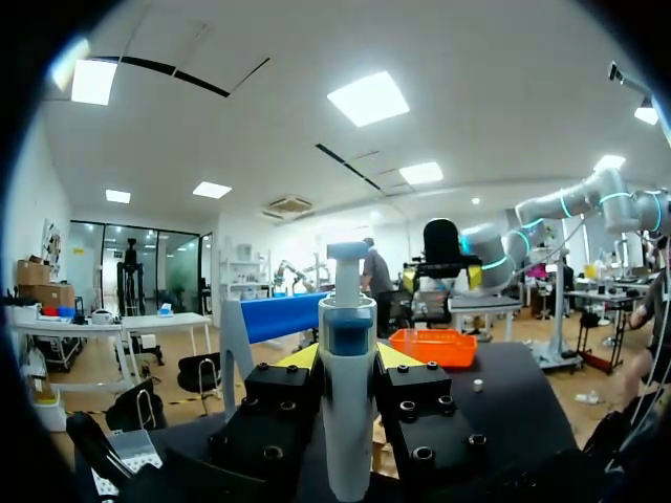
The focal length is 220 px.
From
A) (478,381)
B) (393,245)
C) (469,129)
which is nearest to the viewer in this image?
(478,381)

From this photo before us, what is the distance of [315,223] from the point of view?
575.7cm

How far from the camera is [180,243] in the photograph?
15.033 ft

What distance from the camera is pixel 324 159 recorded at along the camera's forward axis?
276.4 cm

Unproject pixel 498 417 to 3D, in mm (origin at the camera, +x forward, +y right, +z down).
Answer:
(287, 309, 315)

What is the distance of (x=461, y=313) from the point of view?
67.23 inches

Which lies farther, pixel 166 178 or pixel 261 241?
pixel 261 241

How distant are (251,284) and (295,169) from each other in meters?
2.842

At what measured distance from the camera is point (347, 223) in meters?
5.961

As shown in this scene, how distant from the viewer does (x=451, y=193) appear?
3738 mm

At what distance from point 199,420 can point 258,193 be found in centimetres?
396.0

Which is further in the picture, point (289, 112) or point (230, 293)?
point (230, 293)

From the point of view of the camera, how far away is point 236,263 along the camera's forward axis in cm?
439.0

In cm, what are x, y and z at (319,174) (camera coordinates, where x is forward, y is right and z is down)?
(319.9, -41.1, -134.0)

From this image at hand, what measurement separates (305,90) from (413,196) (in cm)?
302.3

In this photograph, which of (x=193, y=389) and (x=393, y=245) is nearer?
(x=193, y=389)

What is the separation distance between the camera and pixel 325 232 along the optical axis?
20.581 feet

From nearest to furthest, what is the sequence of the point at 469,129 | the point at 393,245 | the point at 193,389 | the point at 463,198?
the point at 193,389
the point at 469,129
the point at 463,198
the point at 393,245

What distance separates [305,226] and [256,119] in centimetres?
431.3

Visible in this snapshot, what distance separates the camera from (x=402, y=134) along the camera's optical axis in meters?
2.213

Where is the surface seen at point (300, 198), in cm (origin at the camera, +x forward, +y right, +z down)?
(414.3, -88.9, -123.7)

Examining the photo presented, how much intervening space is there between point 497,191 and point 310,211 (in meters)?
4.020

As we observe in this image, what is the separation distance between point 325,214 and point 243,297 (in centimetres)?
258.3
